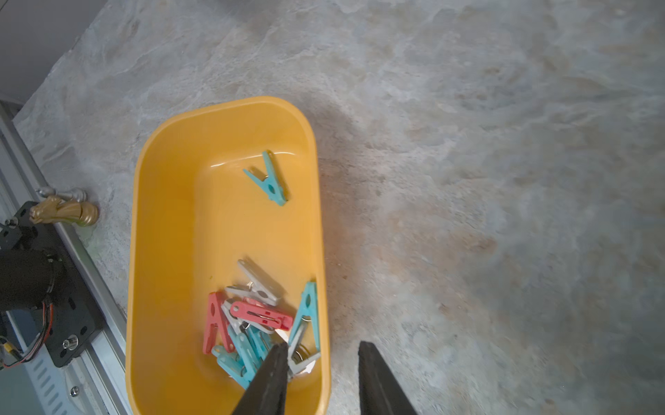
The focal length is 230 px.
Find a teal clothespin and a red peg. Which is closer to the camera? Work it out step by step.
Teal clothespin: pixel (268, 185), depth ≈ 23.7 cm
Red peg: pixel (268, 317), depth ≈ 21.2 cm
Compare the depths: 21.2 < 23.7
Closer to the camera: red peg
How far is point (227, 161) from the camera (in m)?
0.260
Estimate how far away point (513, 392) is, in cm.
18.2
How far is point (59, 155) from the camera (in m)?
0.330
